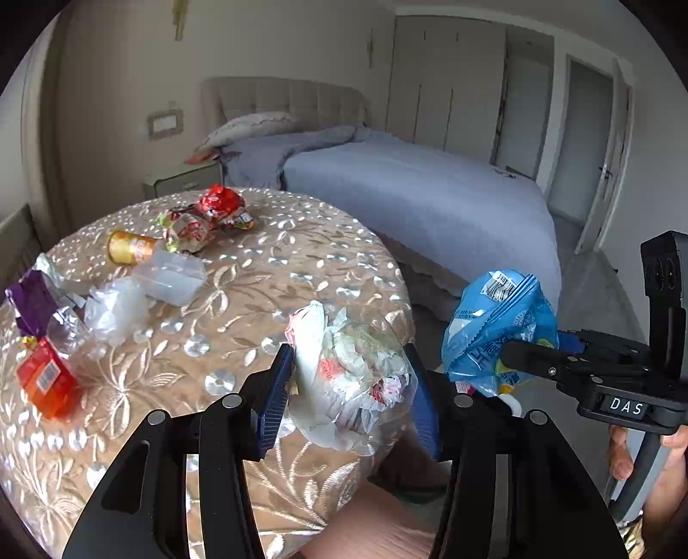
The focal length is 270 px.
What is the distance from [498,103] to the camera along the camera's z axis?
215.3 centimetres

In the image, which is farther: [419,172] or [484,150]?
[484,150]

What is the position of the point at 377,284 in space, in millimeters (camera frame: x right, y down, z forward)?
(35, -4, 288)

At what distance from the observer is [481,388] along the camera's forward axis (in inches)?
5.77

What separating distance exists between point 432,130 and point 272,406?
3.610m

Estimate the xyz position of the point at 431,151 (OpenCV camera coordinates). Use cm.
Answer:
(69.3, -109.9, 185.0)

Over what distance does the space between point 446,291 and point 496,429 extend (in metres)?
0.913

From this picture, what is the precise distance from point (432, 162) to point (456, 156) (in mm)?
701

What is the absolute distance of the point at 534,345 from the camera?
0.126 m

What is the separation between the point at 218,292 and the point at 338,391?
0.217 meters

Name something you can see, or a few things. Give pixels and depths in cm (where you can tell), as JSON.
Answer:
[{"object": "round table", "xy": [267, 275], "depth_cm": 29.2}, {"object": "purple wrapper", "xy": [30, 301]}, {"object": "red wrapper", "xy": [219, 206], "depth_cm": 34.7}, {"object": "orange-red packet", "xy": [44, 382]}, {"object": "clear plastic box", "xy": [171, 280]}, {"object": "yellow cup", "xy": [128, 247], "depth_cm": 26.0}]

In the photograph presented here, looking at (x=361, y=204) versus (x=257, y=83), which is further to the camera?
(x=257, y=83)

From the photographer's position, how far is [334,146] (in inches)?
59.45

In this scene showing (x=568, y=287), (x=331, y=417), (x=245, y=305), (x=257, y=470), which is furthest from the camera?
(x=568, y=287)

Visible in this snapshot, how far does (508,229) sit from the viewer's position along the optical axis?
2.317 feet

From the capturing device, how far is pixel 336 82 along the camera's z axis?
2154 mm

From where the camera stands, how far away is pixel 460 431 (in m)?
0.065

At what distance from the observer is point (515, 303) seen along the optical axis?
0.136 m
